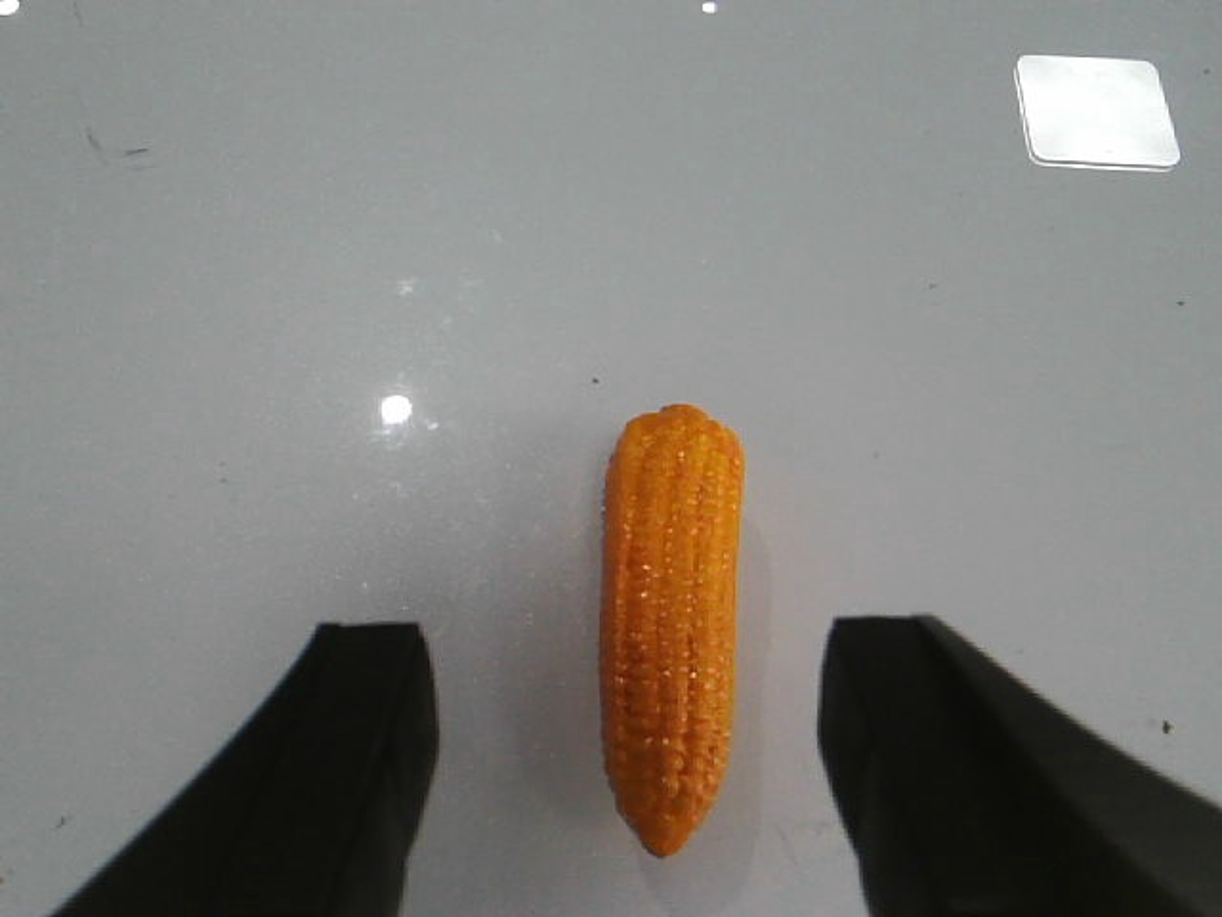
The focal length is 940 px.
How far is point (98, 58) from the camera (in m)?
0.45
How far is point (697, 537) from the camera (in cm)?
28.8
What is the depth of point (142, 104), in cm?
43.4
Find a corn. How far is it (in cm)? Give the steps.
Pixel: (676, 463)
Edges: (658, 854), (677, 406)
Size in the image = √((677 − 658)² + (854 − 406)²) = 448 px
Real size ≈ 13.5 cm
Depth = focal length × real size / size in the image = 940 × 13.5 / 448 = 28.3 cm
